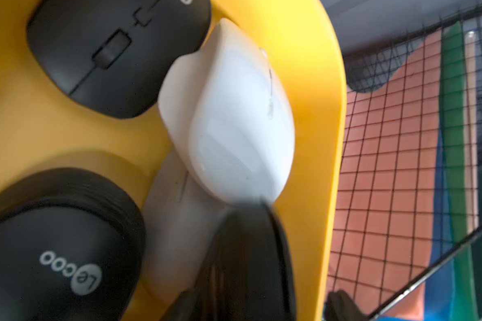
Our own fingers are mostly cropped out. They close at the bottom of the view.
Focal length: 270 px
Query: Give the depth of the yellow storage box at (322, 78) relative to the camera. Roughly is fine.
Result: Roughly 7 in from the viewpoint.
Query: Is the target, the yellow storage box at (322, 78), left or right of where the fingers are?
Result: Right!
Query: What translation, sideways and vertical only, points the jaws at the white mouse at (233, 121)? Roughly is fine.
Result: Go 1 in left and 2 in up.
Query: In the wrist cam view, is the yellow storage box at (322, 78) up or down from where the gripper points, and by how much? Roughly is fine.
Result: You need 2 in up.
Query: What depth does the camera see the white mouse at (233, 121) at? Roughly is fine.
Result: The depth is 4 in.
